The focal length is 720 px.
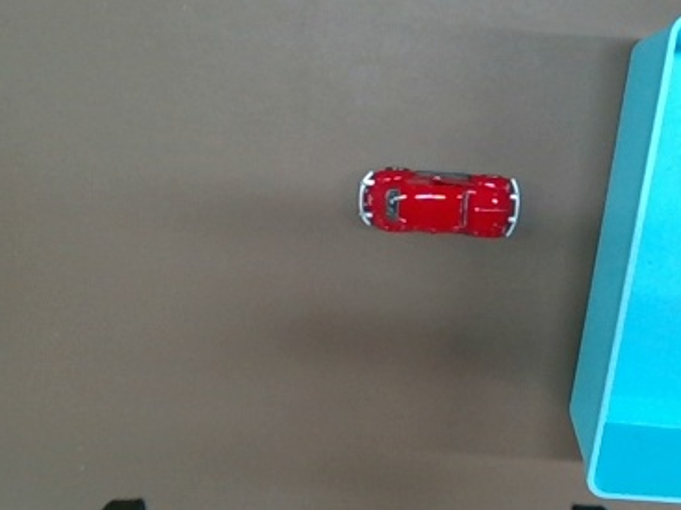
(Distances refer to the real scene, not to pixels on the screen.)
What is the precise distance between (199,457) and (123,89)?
29.3 centimetres

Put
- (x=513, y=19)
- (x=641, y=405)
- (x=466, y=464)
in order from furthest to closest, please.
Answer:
(x=466, y=464)
(x=641, y=405)
(x=513, y=19)

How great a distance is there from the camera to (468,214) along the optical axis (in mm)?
487

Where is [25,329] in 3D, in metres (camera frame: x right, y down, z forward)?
(-0.244, 0.058, 0.584)

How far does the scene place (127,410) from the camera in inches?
23.35

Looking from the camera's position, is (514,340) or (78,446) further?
(78,446)

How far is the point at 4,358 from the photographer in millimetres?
591

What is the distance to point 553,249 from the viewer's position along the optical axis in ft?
1.740

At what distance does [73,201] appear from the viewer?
0.556 m

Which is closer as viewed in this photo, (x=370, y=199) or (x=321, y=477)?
(x=370, y=199)

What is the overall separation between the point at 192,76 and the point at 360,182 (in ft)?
0.464

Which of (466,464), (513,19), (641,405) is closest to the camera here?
(513,19)

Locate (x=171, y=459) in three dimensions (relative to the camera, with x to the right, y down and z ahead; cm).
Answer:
(-13.6, 16.7, 60.0)

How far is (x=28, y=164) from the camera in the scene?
55.2 cm

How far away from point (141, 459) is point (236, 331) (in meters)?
0.139

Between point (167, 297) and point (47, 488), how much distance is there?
0.201 m

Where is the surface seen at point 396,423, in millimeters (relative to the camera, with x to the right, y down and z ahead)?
(45, 136, 575)

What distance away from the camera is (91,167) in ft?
1.798

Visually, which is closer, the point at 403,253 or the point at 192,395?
the point at 403,253

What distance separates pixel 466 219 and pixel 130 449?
334 mm

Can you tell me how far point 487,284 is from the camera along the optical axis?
54.2 cm

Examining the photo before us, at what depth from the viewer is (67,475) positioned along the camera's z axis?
2.006 feet

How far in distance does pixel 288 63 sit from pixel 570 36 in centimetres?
20.1
